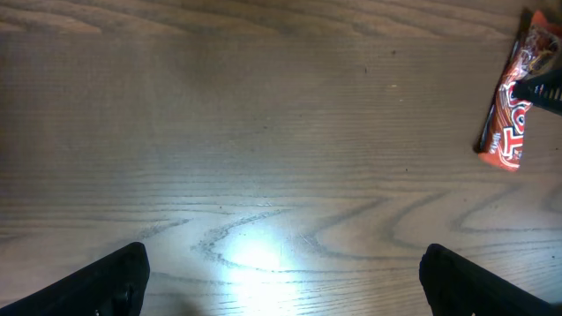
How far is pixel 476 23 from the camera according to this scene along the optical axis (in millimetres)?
334

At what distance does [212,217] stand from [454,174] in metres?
0.293

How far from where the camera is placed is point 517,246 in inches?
15.08

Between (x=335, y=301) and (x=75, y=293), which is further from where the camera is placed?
(x=335, y=301)

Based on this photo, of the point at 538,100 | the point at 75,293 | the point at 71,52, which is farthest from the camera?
the point at 538,100

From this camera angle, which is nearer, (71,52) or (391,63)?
(71,52)

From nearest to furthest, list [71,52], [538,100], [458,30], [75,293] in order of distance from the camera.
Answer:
[75,293] → [71,52] → [538,100] → [458,30]

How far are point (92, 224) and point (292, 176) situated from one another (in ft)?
0.657

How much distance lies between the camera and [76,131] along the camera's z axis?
0.850 feet

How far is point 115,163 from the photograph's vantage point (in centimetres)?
26.9

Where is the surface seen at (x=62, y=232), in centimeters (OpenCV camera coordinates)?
(-20.5, 7.0, 26.6)

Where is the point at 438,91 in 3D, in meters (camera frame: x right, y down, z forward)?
(0.184, -0.078, 0.333)

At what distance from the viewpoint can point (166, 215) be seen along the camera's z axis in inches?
11.19

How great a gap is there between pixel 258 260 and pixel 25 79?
0.273m

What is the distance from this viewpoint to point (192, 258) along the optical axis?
0.295 m

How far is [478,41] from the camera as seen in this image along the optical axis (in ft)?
1.107

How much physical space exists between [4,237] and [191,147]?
0.598ft

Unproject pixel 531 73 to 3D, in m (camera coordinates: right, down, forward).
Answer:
(0.304, -0.102, 0.342)

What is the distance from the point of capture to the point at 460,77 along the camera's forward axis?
1.107 feet

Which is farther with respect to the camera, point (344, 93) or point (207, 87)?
point (344, 93)

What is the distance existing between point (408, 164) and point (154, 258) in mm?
296

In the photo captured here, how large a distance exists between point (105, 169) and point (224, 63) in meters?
0.152

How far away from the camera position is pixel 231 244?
0.302 m
